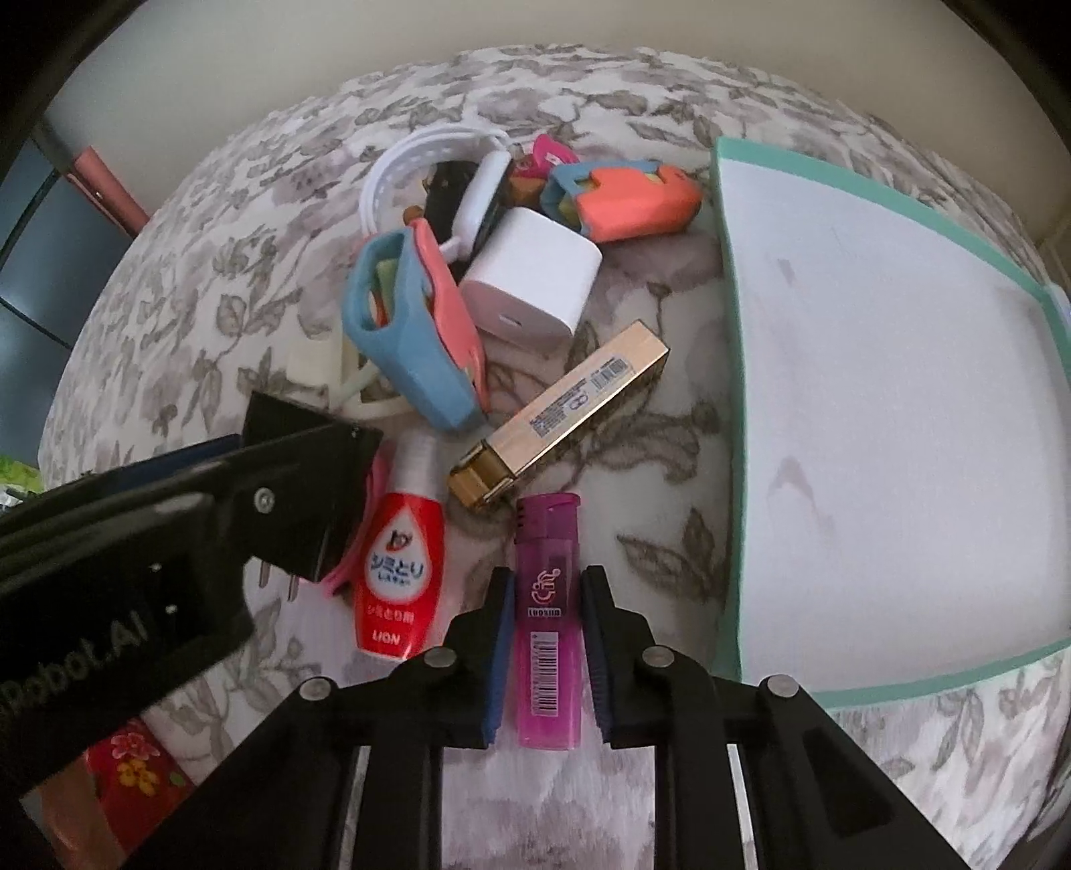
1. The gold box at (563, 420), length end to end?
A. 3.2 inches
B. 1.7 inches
A.
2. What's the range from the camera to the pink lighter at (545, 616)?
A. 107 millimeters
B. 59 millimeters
A.
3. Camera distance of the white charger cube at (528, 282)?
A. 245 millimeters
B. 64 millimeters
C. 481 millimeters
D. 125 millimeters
D.
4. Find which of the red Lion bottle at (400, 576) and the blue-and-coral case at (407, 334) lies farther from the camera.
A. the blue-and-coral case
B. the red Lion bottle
B.
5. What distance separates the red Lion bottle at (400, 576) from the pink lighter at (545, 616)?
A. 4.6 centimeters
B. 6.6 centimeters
A.
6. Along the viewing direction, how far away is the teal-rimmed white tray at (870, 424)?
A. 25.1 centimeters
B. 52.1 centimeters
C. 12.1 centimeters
C.
